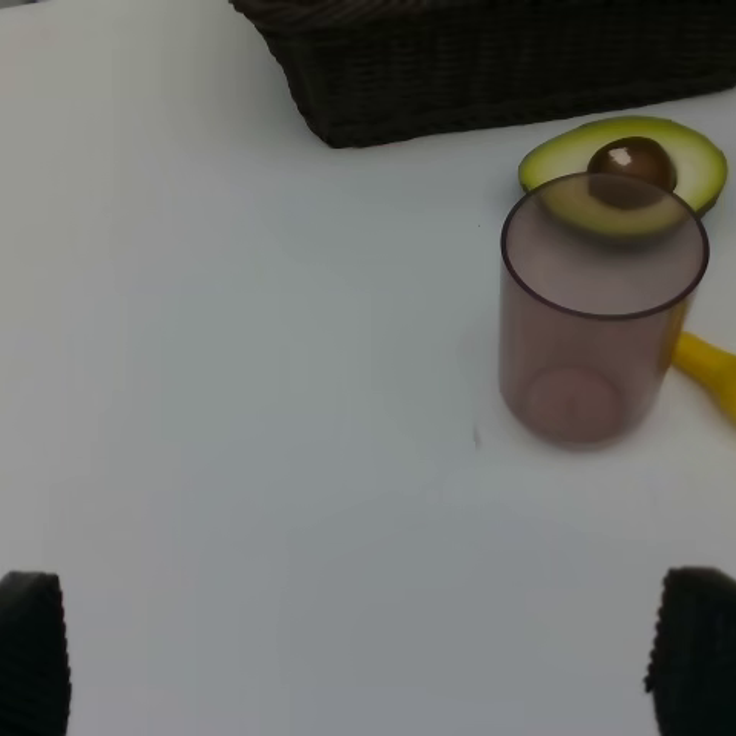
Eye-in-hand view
the translucent mauve cup at x=598, y=279 span: 10.4 centimetres.
width (the translucent mauve cup at x=598, y=279): 6.4 centimetres.
the avocado at x=660, y=152 depth: 41.3 centimetres.
the translucent mauve cup at x=598, y=279 distance to camera: 34.5 centimetres.
